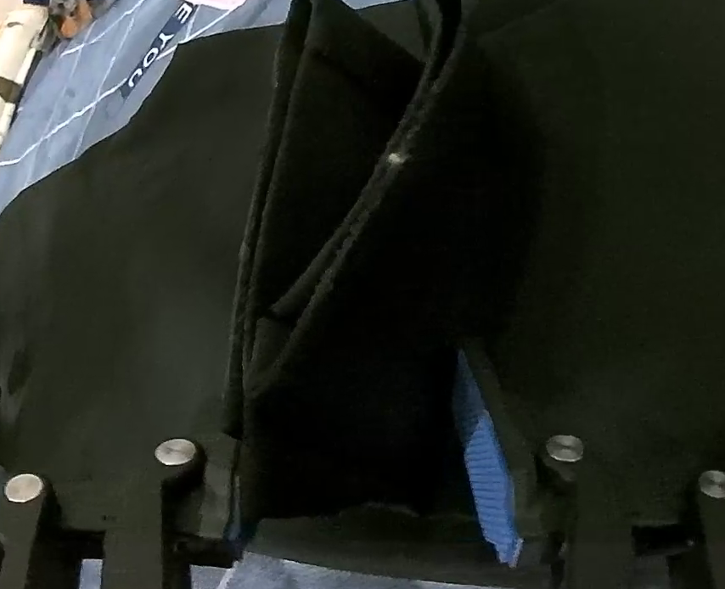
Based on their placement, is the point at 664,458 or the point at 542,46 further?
the point at 542,46

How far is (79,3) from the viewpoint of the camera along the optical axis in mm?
469

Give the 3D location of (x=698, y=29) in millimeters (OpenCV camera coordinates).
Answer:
(92, -68, 106)

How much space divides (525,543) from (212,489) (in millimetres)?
48

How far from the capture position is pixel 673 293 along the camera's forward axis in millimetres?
100

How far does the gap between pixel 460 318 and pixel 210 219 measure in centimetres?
12.0

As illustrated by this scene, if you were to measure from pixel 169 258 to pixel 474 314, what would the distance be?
0.444 feet

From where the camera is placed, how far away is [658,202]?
10.7cm

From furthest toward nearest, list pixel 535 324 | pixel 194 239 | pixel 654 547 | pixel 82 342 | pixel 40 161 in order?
pixel 40 161 → pixel 82 342 → pixel 194 239 → pixel 535 324 → pixel 654 547

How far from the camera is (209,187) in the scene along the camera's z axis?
204mm

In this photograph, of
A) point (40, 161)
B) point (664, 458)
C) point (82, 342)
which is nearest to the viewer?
point (664, 458)

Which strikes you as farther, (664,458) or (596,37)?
(596,37)

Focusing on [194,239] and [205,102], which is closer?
[194,239]

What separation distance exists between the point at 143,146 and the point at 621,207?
229 millimetres

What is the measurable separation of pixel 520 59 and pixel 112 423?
0.675ft

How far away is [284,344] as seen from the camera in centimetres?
9.4

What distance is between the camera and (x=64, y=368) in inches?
9.08

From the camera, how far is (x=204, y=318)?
0.183m

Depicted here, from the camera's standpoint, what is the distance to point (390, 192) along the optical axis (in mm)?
93

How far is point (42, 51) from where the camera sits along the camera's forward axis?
0.574 metres

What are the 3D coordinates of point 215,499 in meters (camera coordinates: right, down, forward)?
(-0.023, 0.033, 0.076)

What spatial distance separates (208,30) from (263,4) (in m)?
0.055

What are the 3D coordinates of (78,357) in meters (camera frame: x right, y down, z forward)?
(-0.136, 0.035, 0.225)
